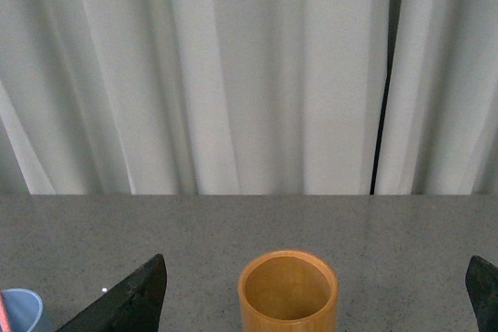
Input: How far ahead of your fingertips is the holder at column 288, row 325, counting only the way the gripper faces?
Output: 11.4 cm.
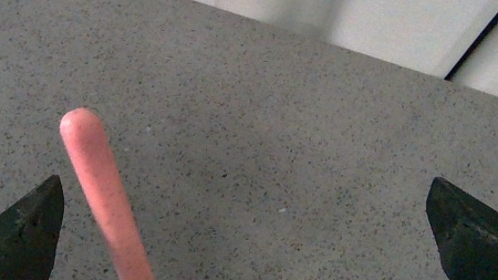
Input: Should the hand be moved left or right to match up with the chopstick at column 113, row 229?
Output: Left.
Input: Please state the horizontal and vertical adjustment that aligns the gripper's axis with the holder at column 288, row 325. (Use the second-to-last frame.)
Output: Left 0.1 cm / down 16.6 cm.
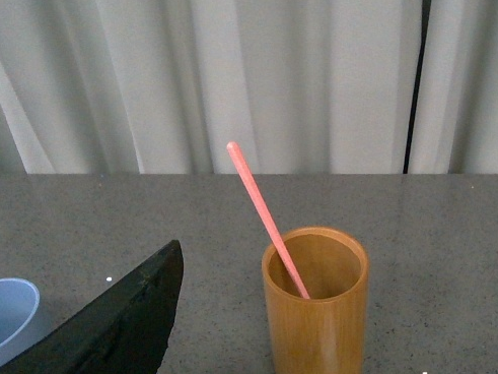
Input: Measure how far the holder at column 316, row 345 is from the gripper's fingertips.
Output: 22.7 cm.
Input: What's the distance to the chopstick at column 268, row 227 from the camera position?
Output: 31.9 cm.
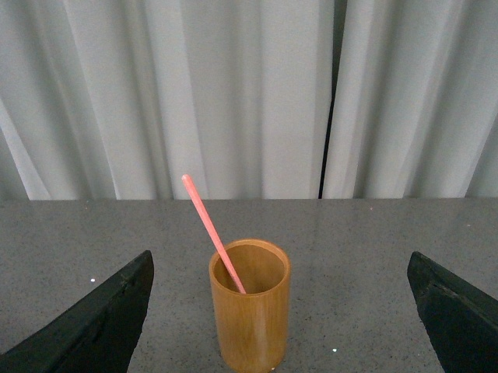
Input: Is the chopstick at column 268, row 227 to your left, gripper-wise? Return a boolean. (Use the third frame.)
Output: True
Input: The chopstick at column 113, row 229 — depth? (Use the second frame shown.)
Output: 9.4 cm.
